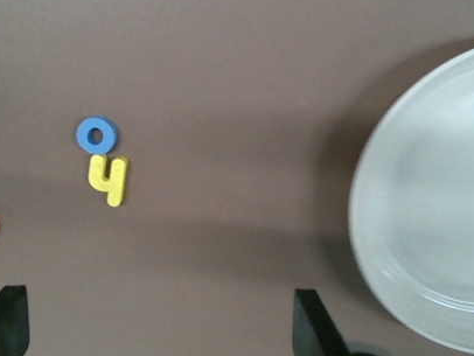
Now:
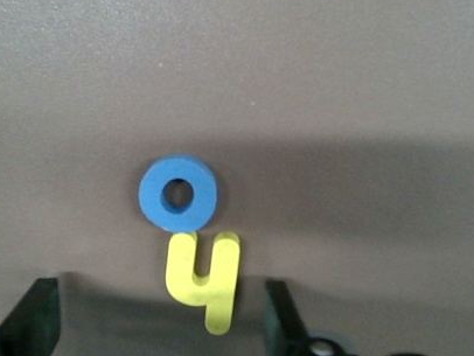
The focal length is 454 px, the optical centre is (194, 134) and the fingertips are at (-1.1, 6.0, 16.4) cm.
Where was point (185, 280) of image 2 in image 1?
[98, 178]
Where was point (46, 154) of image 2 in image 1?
[31, 111]
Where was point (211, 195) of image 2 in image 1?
[112, 137]
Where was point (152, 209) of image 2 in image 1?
[82, 142]
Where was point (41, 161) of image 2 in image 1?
[28, 114]
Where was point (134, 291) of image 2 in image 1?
[71, 180]
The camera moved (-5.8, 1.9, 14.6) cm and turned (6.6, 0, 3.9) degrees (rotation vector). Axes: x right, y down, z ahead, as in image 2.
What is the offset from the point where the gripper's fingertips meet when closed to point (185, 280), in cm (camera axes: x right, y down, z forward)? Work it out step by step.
Match in image 1: (98, 178)
Lens distortion: small
Without the rotation = (98, 178) rotated by (-6.6, 0, -3.9) degrees = (101, 238)
Parallax in x = 101 - 185 = -84 px
Pixels from centre = 101 - 194 = -93 px
Depth = (focal length * move right - pixels from centre * move ahead) / parallax = (454 * (-5.8) - (-93) * 14.6) / (-84) = (-2633.2 - (-1357.8)) / (-84) = -1275.4 / (-84) = 15.2 cm
Right of the camera = (x - centre x) * depth / focal length = (185 - 194) * 15.2 / 454 = -0.3 cm
Down from the camera = (y - centre y) * depth / focal length = (280 - 134) * 15.2 / 454 = 4.9 cm
From the fingertips = (right, down, depth) - fingertips = (-0.3, 4.9, 15.2) - (-1.1, 6.0, 16.4) = (0.8, -1.1, -1.2) cm
If I closed now, would that point be between the fingertips? maybe
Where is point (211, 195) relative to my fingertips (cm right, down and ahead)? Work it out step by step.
Match in image 1: (112, 137)
Lens distortion: small
Without the rotation = (112, 137) rotated by (-6.6, 0, -3.9) degrees = (114, 195)
Parallax in x = 114 - 211 = -97 px
Pixels from centre = 114 - 194 = -80 px
Depth = (focal length * move right - pixels from centre * move ahead) / parallax = (454 * (-5.8) - (-80) * 14.6) / (-97) = (-2633.2 - (-1168)) / (-97) = -1465.2 / (-97) = 15.1 cm
Right of the camera = (x - centre x) * depth / focal length = (211 - 194) * 15.1 / 454 = 0.6 cm
Down from the camera = (y - centre y) * depth / focal length = (195 - 134) * 15.1 / 454 = 2.0 cm
From the fingertips = (right, down, depth) - fingertips = (0.6, 2.0, 15.1) - (-1.1, 6.0, 16.4) = (1.7, -4.0, -1.3) cm
If I closed now, would that point be between the fingertips? no
